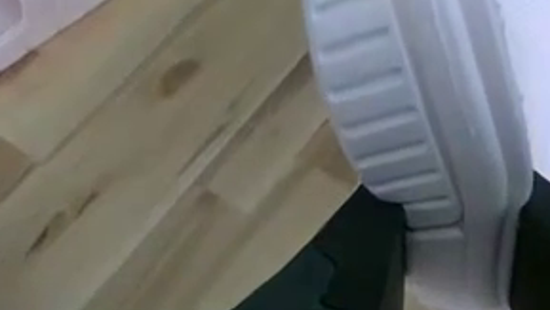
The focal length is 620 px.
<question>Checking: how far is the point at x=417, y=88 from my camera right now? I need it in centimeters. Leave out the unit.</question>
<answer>8.1</answer>
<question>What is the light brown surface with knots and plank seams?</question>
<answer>A wooden surface</answer>
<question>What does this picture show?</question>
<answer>A blurry close-up of a pale, ridged plastic-looking object above a wooden surface, with something dark beneath it.</answer>
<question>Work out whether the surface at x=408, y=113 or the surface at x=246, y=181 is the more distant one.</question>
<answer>surface at x=246, y=181</answer>
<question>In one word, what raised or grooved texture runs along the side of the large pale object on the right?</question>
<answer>Ridges</answer>
